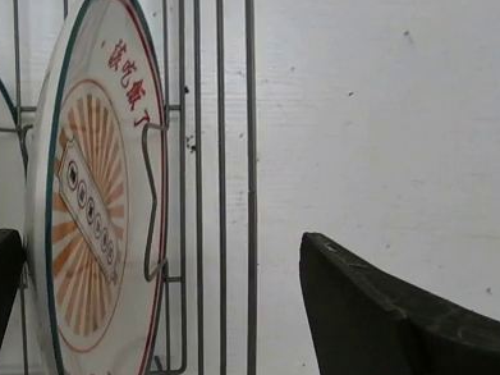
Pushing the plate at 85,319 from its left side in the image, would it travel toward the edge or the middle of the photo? the middle
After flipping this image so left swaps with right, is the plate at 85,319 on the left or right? right
